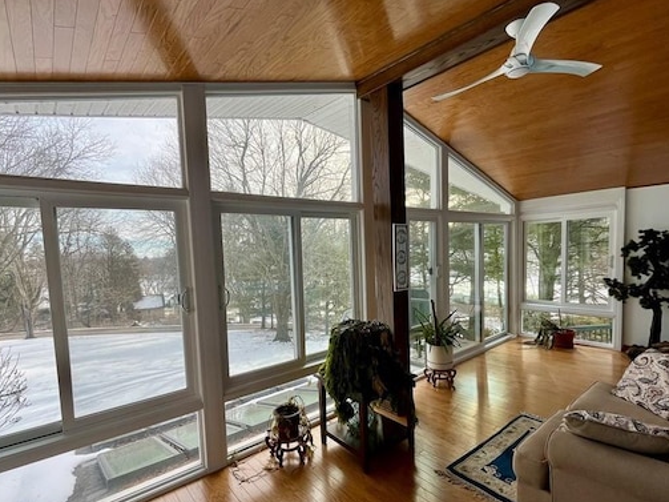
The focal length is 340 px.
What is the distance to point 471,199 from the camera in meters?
4.91

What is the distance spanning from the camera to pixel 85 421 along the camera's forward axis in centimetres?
191

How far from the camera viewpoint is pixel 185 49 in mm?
1943

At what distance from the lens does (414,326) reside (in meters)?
4.04

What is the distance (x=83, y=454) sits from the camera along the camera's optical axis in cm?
197

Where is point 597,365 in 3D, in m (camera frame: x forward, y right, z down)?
(4.23, 3.25, 1.44)

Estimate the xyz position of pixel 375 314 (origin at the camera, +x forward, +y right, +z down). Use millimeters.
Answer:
(3328, 399, 645)

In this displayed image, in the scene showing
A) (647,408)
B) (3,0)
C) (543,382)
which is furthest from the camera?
(543,382)

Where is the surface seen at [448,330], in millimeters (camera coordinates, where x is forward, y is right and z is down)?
(3843, 1287, 923)

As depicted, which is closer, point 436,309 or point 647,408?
point 647,408

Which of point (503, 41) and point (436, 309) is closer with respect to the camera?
point (503, 41)

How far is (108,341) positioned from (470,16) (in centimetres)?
296

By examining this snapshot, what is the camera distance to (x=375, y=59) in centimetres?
265

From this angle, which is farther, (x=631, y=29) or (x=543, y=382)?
(x=543, y=382)

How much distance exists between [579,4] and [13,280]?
343 cm

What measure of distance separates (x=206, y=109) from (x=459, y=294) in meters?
3.73

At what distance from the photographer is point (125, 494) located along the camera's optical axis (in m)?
2.03

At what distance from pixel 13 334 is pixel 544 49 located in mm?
3945

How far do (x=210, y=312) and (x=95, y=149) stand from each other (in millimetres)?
1209

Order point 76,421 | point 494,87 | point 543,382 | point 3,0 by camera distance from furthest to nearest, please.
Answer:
point 543,382 → point 494,87 → point 76,421 → point 3,0

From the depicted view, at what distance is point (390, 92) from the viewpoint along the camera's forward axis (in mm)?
2834

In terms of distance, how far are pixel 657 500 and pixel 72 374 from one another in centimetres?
292

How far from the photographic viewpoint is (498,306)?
5422mm
